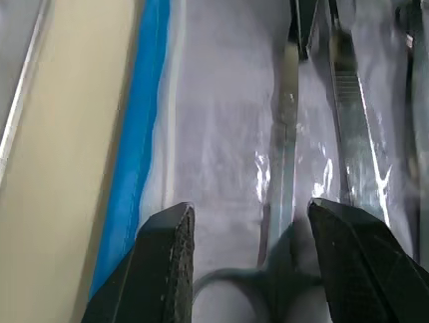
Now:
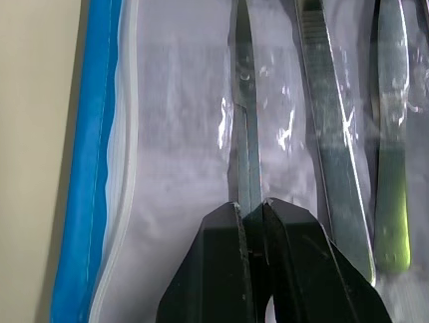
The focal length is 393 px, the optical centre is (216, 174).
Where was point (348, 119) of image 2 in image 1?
[385, 177]
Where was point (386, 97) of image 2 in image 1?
[424, 156]
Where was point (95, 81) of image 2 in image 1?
[135, 136]
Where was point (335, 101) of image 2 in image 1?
[371, 159]
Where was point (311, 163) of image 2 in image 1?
hidden
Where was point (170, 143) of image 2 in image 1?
[203, 197]
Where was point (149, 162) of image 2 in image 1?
hidden
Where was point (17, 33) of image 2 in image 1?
[67, 93]
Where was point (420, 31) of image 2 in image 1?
out of view
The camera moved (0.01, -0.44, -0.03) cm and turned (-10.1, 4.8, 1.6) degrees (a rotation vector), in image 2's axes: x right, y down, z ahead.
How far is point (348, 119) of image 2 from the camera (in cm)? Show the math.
Match in image 1: (385, 177)
Lens distortion: small
With the camera's turn undone = (385, 177) rotated by (10.1, -4.8, -1.6) degrees = (348, 104)
Disparity in y = 104 - 119 = -15 px
Pixels from centre = 104 - 174 = -70 px
Depth = (focal length × move down - pixels from centre × move ahead) / disparity = (393 × (-0.44) - (-70) × (-0.03)) / (-15) = (-172.92 - 2.1) / (-15) = -175.02 / (-15) = 11.7 cm
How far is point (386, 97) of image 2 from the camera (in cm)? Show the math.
Match in image 1: (424, 156)
Lens distortion: small
With the camera's turn undone = (424, 156) rotated by (10.1, -4.8, -1.6) degrees = (386, 82)
Disparity in y = 82 - 97 = -15 px
Pixels from centre = 82 - 174 = -92 px
Depth = (focal length × move down - pixels from centre × move ahead) / disparity = (393 × (-0.44) - (-92) × (-0.03)) / (-15) = (-172.92 - 2.76) / (-15) = -175.68 / (-15) = 11.7 cm
